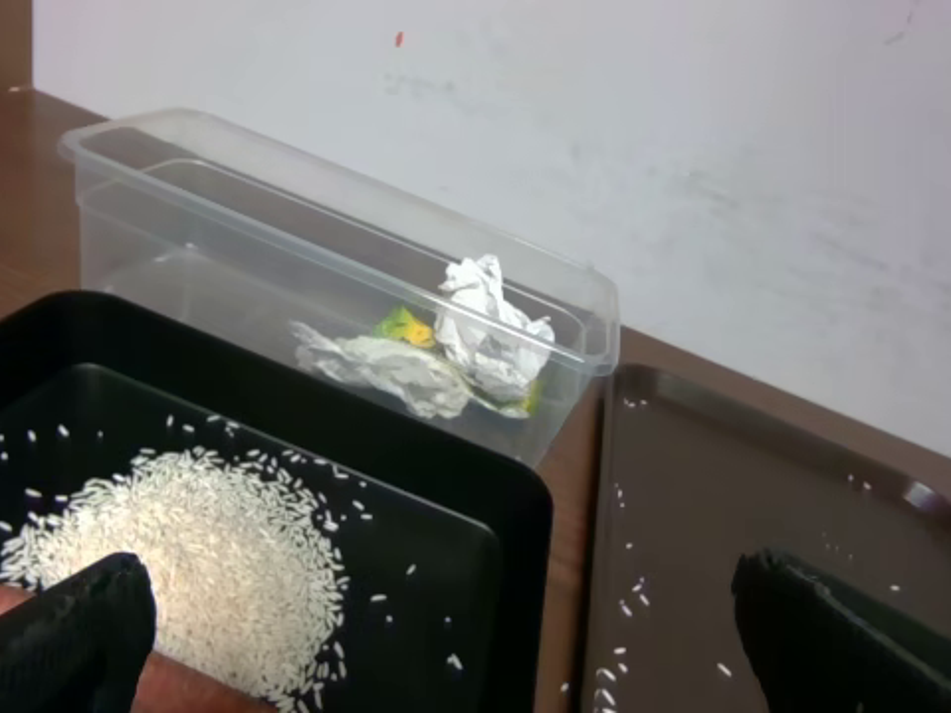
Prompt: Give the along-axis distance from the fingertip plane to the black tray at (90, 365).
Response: 23.5 centimeters

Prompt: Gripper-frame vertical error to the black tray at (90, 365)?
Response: 8.3 centimeters down

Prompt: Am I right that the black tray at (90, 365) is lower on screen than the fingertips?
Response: no

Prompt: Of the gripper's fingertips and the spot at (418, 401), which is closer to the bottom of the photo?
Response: the gripper's fingertips

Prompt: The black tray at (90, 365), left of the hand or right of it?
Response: left

